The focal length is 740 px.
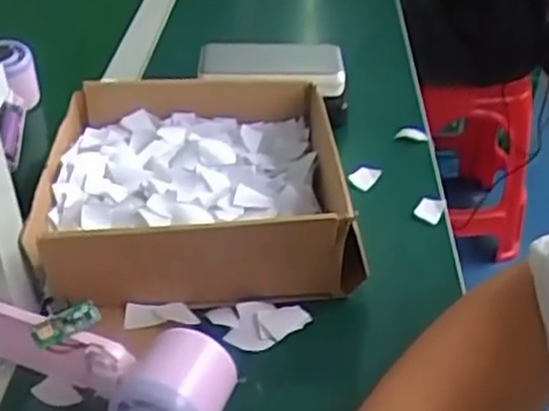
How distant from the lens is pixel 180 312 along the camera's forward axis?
0.51 metres

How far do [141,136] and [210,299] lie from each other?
6.69 inches

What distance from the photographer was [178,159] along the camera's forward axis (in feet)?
1.98

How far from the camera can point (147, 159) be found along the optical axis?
601 millimetres

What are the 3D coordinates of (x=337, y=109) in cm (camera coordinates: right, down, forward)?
(6.3, -9.5, 73.1)

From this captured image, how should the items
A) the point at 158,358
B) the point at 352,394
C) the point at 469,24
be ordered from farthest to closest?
1. the point at 469,24
2. the point at 352,394
3. the point at 158,358

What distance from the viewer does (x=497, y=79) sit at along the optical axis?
4.765 ft

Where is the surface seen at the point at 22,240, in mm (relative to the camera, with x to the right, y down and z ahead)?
(-162, 22, 485)

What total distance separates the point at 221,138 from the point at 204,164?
0.131 feet

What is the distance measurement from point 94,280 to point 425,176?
0.31 metres

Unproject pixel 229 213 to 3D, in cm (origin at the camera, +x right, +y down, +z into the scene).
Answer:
(-3.3, 0.6, 54.6)

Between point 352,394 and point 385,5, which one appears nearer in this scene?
point 352,394

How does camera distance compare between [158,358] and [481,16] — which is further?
[481,16]

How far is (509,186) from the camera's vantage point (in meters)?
1.56

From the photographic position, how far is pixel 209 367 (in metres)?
0.43

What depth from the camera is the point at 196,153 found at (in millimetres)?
603

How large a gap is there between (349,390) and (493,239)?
1.23m

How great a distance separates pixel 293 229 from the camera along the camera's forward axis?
48.8 cm

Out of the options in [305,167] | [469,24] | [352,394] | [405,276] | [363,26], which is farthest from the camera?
[469,24]

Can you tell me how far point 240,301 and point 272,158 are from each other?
16.0cm

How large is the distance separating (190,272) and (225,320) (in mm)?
40

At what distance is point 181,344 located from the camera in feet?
1.41

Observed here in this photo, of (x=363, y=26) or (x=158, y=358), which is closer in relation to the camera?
(x=158, y=358)
